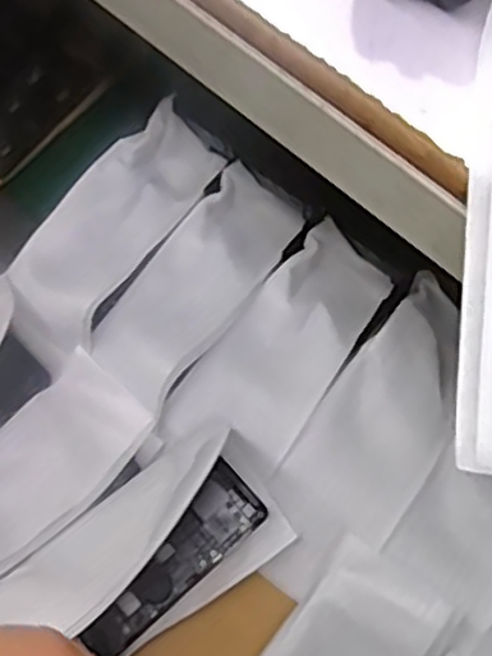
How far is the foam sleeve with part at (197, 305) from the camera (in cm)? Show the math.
Edge pixels: (270, 190), (118, 382)
True size ≈ 18.6 cm
Size in the image = √((270 - 118)² + (382 - 190)²) = 245 px
Focal length ≈ 820 px
Depth = focal length · true size / size in the image = 820 · 18.6 / 245 = 62.3 cm
